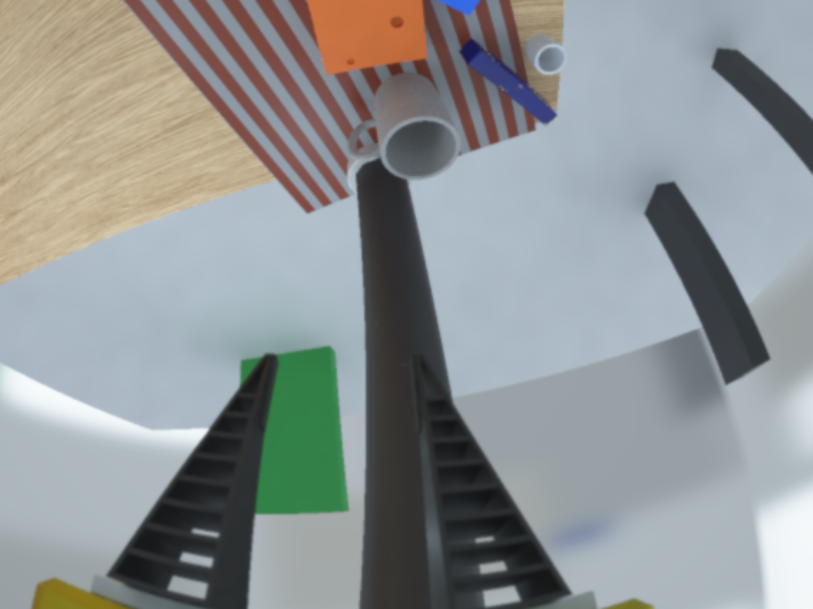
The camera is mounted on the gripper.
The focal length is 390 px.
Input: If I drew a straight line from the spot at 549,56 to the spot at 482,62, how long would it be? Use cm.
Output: 10
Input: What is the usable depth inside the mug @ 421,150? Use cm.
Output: 9
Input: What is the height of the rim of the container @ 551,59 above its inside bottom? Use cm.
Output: 3
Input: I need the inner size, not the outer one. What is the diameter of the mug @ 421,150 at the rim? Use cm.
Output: 7
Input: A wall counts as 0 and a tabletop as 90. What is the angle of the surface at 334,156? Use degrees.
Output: 90
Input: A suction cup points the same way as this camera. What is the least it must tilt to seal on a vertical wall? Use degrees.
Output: 29
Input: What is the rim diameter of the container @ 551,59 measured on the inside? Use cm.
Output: 3
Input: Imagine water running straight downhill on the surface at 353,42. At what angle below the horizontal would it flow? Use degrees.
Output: 0
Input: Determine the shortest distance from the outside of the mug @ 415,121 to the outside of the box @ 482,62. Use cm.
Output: 5
